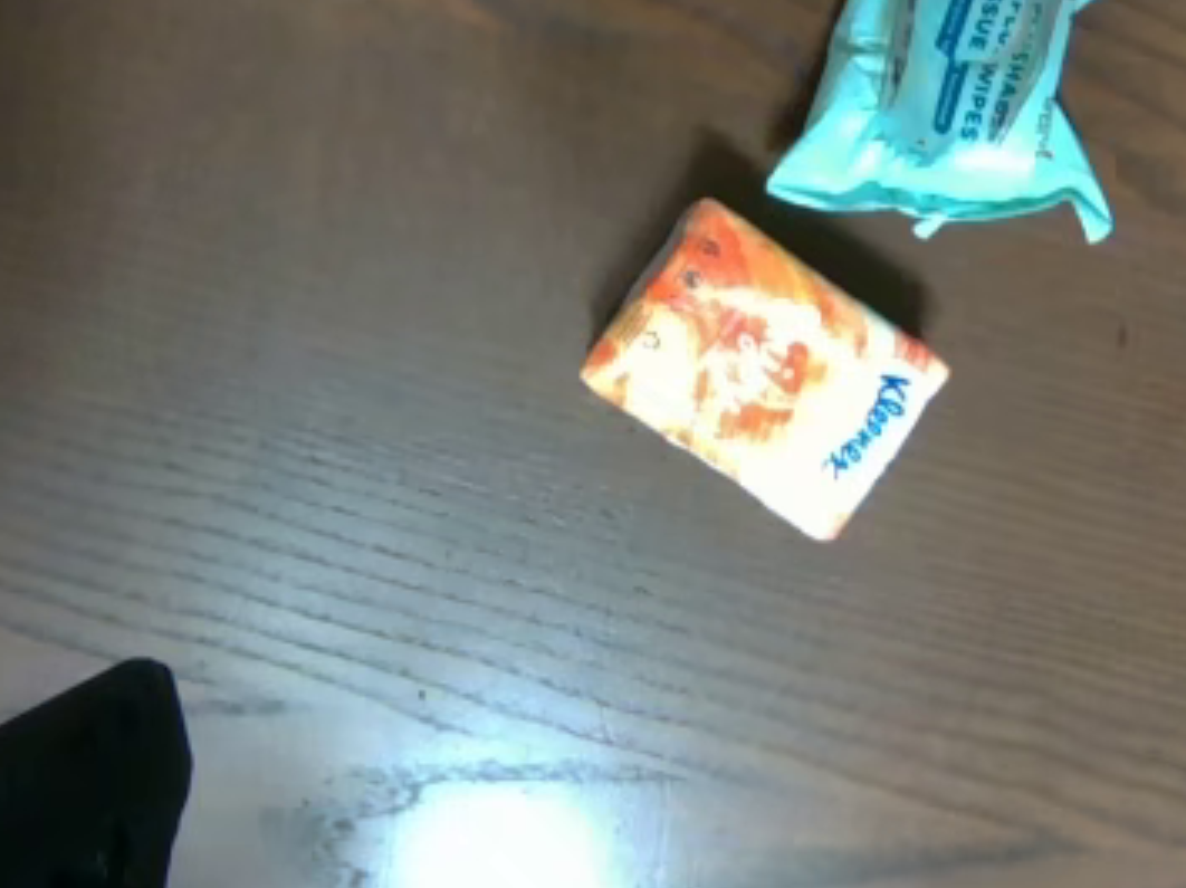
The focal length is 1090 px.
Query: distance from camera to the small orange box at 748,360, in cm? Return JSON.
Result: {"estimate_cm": 25.6}
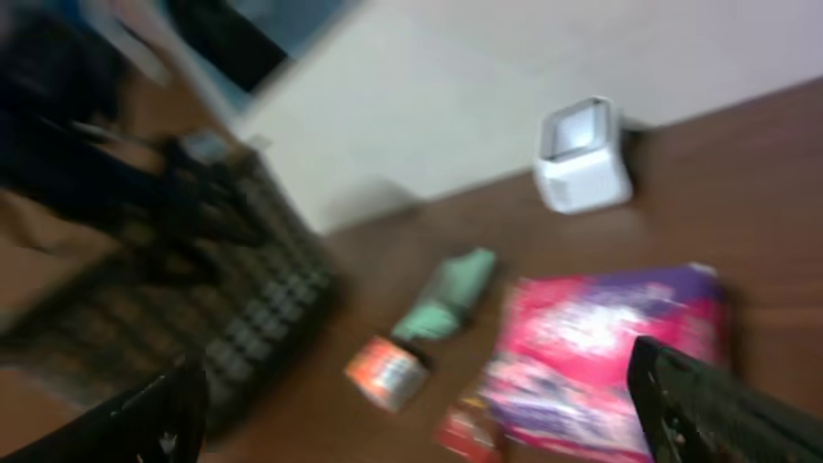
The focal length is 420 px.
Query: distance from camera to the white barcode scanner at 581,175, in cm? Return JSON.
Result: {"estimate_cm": 45.9}
